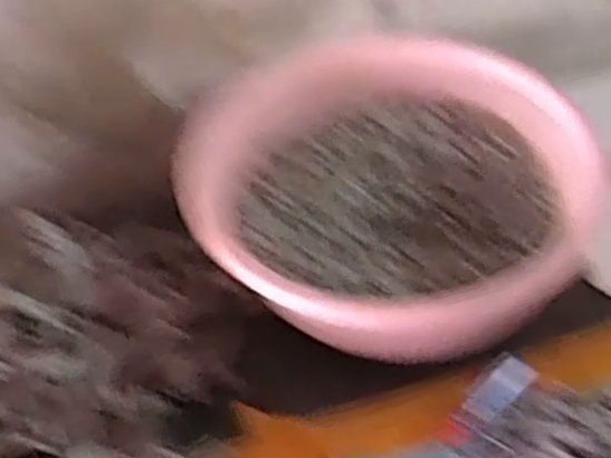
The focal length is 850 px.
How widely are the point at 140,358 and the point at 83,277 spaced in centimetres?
6.3

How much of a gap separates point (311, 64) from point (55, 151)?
203mm

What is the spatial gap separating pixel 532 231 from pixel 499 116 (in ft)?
0.326

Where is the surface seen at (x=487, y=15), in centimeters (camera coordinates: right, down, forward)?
(14.6, -16.9, 67.4)

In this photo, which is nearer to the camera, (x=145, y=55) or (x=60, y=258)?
(x=60, y=258)

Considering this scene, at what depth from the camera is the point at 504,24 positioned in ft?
2.232

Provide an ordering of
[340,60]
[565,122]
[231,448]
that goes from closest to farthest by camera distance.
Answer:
1. [231,448]
2. [565,122]
3. [340,60]

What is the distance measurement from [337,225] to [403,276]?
6.6 cm

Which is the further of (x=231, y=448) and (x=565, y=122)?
(x=565, y=122)

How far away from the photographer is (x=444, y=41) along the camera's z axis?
2.140 feet

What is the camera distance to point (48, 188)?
0.691m

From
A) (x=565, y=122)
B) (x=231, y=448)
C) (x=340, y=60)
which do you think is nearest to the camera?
(x=231, y=448)

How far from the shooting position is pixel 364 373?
1.952 ft

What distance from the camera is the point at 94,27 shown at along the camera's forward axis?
619 mm

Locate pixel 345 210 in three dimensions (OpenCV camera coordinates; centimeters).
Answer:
(3.0, -1.3, 61.5)

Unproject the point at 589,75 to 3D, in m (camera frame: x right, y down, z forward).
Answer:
(0.239, -0.130, 0.700)

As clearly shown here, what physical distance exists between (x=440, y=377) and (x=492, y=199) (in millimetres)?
141

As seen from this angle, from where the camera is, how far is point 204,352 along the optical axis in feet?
1.887

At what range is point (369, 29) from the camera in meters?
0.660

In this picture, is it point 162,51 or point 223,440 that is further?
point 162,51

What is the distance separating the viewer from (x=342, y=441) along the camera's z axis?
54.0 centimetres

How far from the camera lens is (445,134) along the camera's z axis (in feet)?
2.121

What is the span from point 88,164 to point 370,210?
22.5 centimetres
